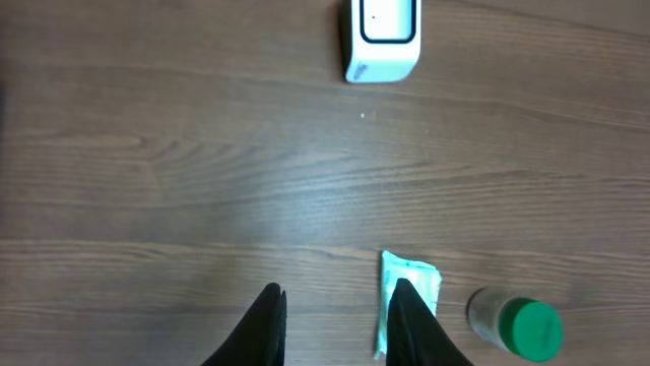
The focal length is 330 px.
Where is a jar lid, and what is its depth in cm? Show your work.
Position in the image: (531, 331)
Endpoints: (500, 321), (562, 338)
Size in the image = √((562 − 500)² + (338 − 321)²) = 64 px
True size ≈ 7.3 cm
Distance from the camera = focal length × true size / size in the image = 330 × 7.3 / 64 = 37.6 cm
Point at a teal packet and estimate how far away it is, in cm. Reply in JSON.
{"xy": [418, 272], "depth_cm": 42.1}
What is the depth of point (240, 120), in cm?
41.4
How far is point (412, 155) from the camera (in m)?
0.46
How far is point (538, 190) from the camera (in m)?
0.49
